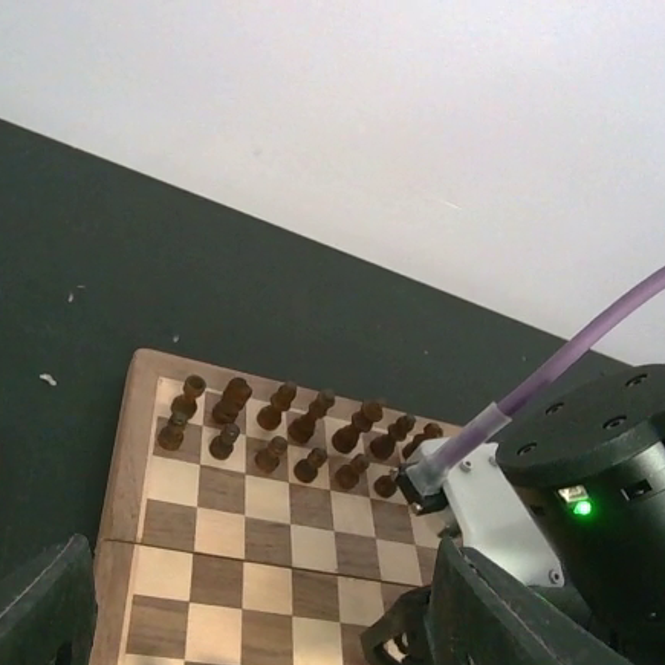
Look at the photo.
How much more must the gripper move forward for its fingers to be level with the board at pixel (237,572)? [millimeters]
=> About 188 mm.
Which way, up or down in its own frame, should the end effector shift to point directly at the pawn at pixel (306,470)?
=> Down.
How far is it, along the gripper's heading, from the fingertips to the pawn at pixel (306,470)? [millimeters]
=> About 258 mm.
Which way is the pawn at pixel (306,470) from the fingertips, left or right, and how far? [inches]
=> Right: 1.0 in.
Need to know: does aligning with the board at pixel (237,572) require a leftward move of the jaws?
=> Yep.
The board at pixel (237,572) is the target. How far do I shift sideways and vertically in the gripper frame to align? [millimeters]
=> Left: 17 mm, down: 182 mm.
